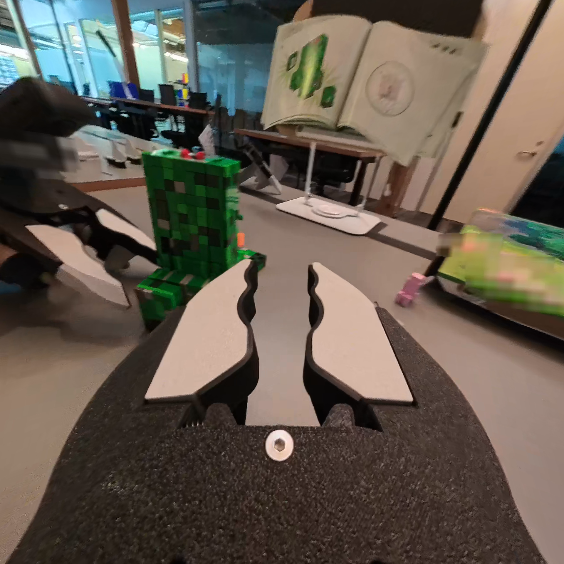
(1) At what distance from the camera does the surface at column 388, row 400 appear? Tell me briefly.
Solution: Depth: 6.2 centimetres.
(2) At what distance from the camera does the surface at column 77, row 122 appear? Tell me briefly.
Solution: Depth: 19.0 centimetres.
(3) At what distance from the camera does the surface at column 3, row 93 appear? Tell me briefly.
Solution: Depth: 16.2 centimetres.
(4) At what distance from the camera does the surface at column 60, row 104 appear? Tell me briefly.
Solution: Depth: 17.0 centimetres.
